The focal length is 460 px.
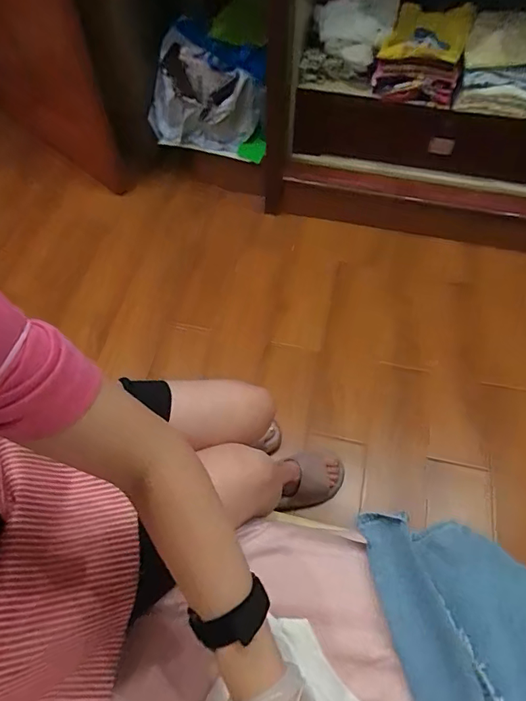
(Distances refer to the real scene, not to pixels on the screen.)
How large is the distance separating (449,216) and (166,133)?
941 mm

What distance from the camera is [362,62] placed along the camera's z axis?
1.207 meters

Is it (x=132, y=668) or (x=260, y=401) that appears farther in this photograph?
(x=260, y=401)

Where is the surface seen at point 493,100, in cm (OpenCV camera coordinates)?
(59.5, -64.4, 118.1)

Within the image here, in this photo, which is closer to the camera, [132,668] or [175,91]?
[132,668]

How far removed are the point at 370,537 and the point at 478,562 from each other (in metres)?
0.130

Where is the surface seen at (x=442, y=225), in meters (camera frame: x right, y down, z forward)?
(0.558, -0.388, 1.425)

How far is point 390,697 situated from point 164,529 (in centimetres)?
31.8

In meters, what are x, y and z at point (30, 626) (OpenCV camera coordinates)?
(-0.214, 0.254, 0.421)

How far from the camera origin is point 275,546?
1.817 feet

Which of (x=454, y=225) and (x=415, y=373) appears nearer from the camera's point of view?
(x=415, y=373)

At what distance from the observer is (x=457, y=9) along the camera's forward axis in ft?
4.120

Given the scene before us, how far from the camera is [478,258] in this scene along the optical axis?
4.696 feet

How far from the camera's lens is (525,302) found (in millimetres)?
1359

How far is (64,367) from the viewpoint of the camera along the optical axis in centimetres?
30.2

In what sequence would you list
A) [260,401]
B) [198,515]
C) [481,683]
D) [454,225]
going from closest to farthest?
[198,515] < [481,683] < [260,401] < [454,225]

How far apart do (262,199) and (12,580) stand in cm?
129.1

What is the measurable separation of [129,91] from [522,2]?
3.808ft

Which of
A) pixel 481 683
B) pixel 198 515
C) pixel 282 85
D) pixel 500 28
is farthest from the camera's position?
pixel 282 85

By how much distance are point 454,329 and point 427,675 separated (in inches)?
40.07

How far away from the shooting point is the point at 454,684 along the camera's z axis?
1.526 feet

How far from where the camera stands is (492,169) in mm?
1342

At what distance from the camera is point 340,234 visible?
145.1 cm
